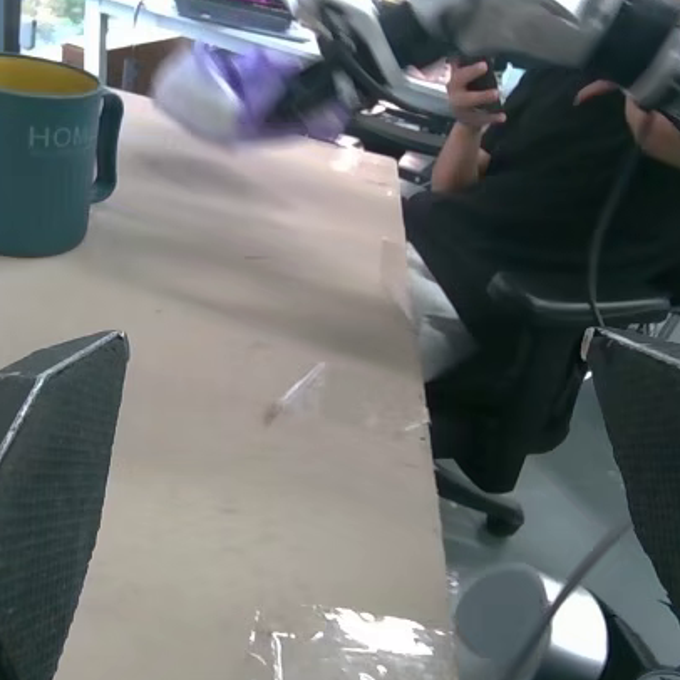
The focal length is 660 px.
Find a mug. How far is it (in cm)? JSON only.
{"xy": [27, 153], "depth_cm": 33.4}
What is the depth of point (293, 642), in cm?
20.8
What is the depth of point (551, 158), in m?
0.907
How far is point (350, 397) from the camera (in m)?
0.325
